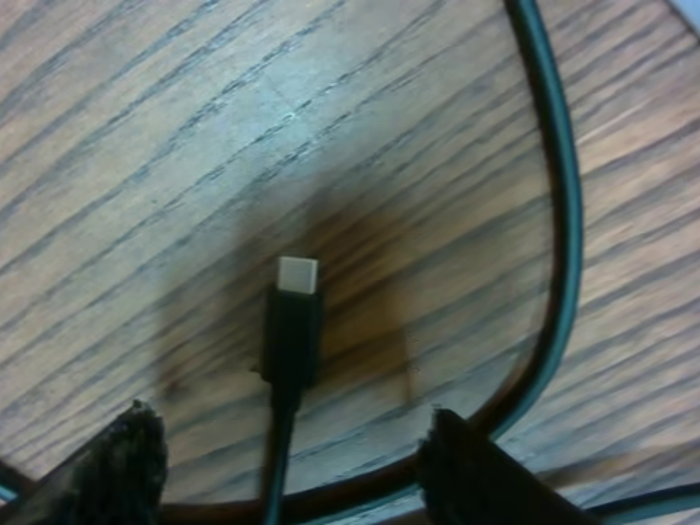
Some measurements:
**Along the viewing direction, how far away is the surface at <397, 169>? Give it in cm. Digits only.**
10.5

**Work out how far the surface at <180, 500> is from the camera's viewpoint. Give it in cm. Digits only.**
11.2

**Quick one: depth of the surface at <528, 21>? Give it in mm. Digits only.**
101

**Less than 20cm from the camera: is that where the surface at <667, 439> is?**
yep

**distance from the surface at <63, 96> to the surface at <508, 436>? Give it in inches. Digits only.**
5.0

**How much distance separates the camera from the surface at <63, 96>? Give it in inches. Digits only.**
3.9

